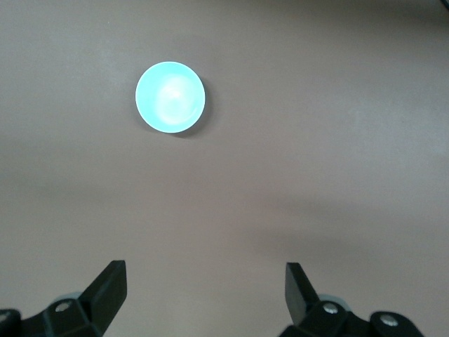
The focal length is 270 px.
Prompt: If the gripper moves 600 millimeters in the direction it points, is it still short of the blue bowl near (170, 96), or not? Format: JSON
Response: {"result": false}

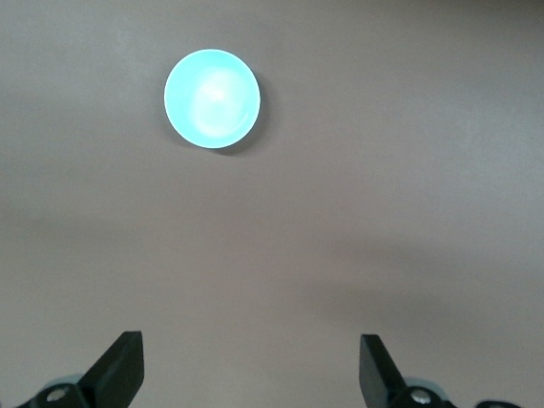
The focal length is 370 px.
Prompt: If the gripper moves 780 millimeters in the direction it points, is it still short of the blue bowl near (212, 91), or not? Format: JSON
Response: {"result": false}

